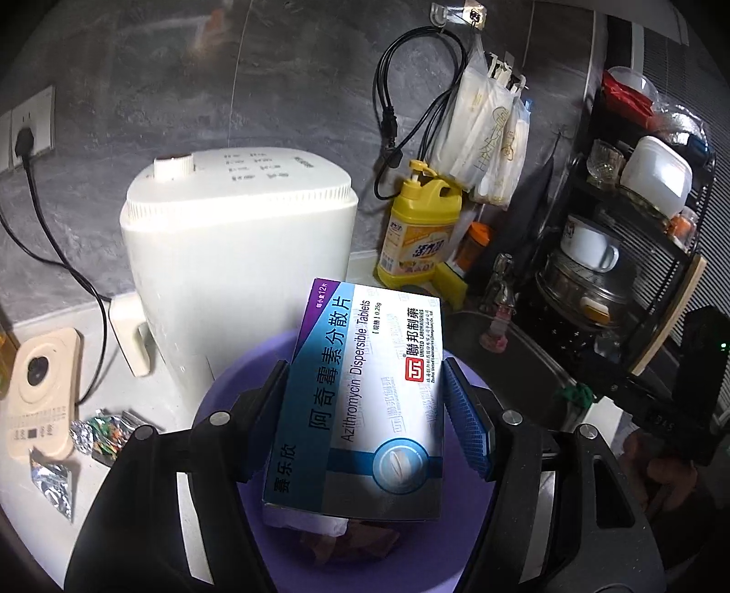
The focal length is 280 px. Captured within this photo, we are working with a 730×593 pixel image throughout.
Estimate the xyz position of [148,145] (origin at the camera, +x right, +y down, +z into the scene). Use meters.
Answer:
(-0.269, -0.185, 0.236)

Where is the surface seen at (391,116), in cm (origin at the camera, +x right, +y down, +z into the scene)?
(4.4, -27.9, 37.9)

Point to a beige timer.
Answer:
[41,392]

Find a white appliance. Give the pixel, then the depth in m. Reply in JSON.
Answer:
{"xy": [237, 256], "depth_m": 0.165}

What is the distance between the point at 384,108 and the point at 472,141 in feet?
0.53

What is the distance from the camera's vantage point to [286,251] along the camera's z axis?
0.605 ft

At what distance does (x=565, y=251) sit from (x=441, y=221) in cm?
29.1

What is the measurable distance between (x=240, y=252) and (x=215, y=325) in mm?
61

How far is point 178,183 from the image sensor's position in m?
0.16

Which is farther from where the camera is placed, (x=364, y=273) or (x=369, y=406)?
(x=364, y=273)

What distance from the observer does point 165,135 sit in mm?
242

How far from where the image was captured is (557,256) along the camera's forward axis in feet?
1.58

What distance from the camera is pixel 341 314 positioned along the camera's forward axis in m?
0.12

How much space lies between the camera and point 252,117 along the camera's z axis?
11.62 inches

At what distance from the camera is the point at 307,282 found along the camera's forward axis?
210 millimetres

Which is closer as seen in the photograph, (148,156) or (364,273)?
(148,156)

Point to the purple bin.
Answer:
(237, 388)

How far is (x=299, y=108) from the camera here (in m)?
0.32

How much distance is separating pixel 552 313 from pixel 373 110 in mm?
495

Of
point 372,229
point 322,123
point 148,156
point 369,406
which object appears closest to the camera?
point 369,406
